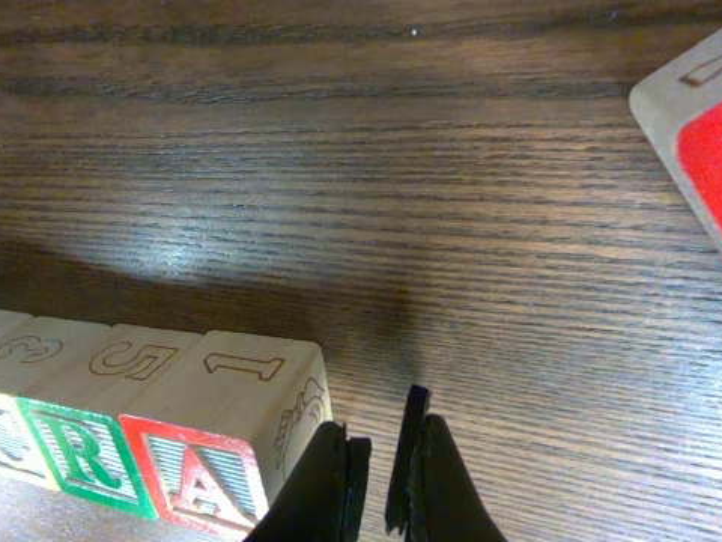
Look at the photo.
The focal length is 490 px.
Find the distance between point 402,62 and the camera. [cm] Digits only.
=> 7.7
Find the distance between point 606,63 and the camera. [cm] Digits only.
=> 6.9
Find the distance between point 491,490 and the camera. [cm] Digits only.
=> 11.1
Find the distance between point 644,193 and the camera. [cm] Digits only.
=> 7.4
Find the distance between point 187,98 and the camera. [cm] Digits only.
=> 9.2
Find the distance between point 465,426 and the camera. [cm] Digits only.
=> 10.6
